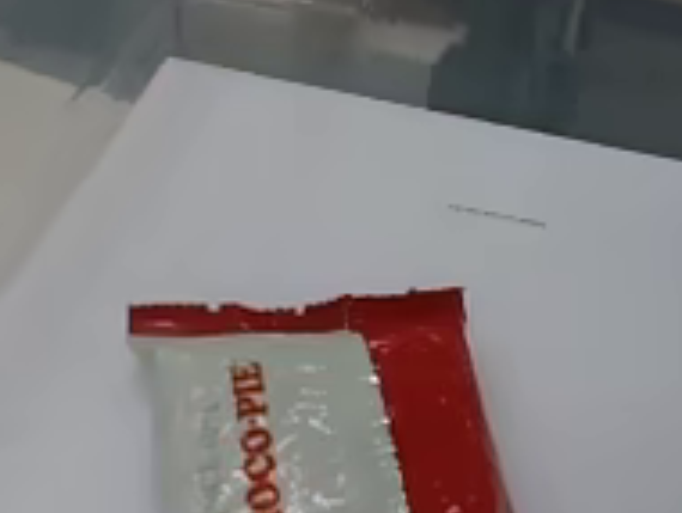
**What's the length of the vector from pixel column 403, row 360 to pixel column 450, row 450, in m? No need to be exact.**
0.03 m.

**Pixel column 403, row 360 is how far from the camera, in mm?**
275 mm.

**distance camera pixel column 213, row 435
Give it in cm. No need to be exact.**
25 cm.

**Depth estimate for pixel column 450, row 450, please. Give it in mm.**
257 mm.

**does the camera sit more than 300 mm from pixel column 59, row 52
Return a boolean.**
True

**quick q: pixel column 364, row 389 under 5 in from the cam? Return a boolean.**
False

